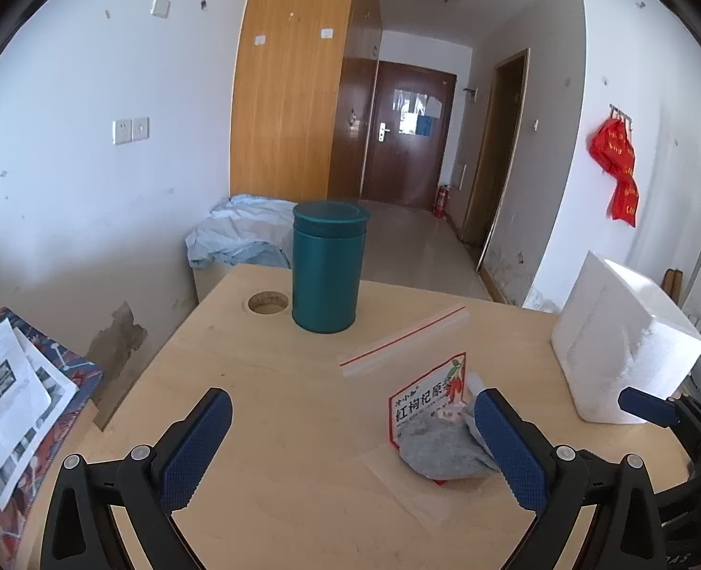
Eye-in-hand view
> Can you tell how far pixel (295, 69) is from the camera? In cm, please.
116.7cm.
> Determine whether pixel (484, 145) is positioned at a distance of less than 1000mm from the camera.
Nope.
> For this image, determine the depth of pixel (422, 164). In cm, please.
358.8cm.
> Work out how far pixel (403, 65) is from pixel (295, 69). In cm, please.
267.1cm.
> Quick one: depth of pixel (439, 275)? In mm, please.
2212mm.
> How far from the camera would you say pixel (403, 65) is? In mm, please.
2937mm.
